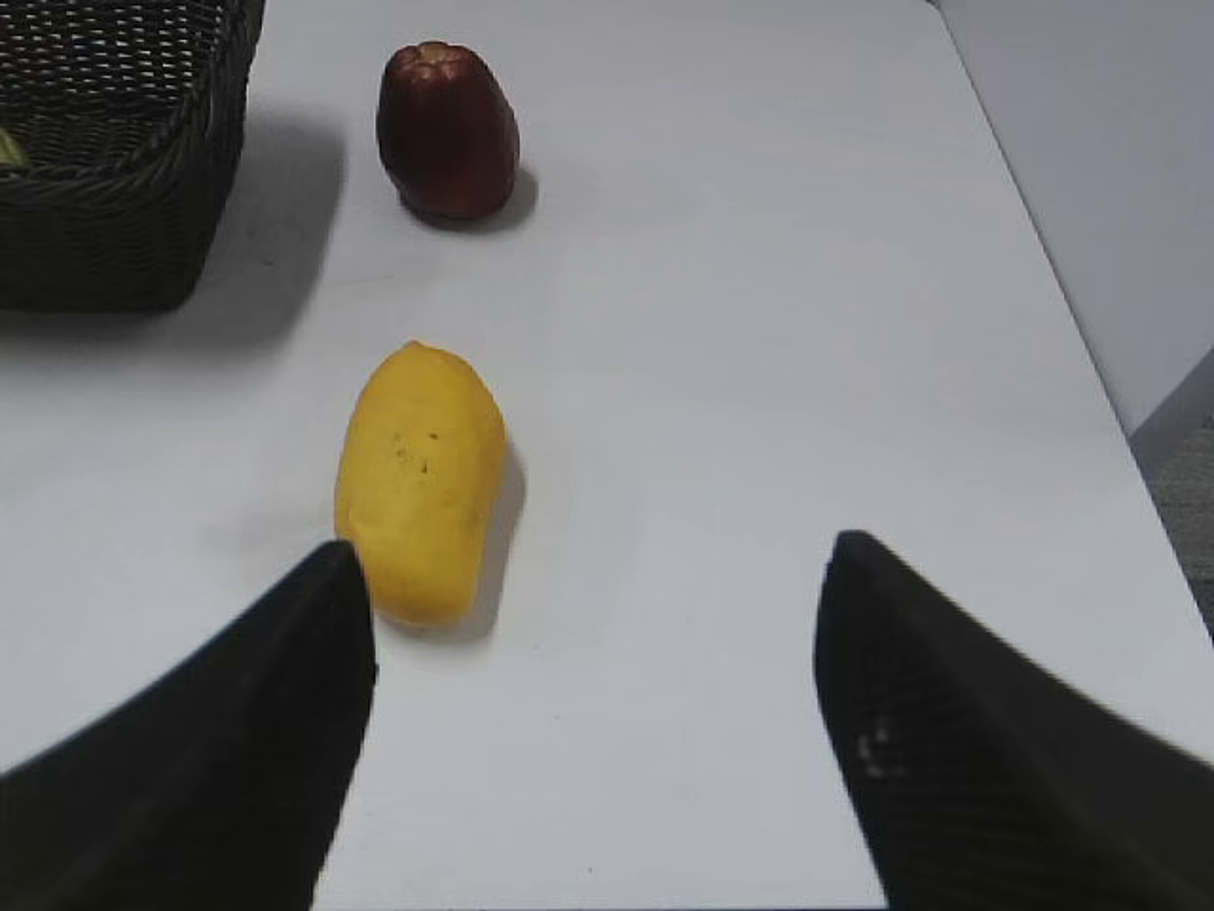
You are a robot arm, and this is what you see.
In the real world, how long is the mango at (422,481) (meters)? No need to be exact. 0.11
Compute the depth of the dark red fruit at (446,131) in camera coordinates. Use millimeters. 468
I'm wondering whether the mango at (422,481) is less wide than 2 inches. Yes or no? no
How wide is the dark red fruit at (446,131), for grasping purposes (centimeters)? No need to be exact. 7
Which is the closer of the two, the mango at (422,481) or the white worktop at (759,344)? mango
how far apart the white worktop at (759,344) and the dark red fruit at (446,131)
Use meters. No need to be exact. 0.19
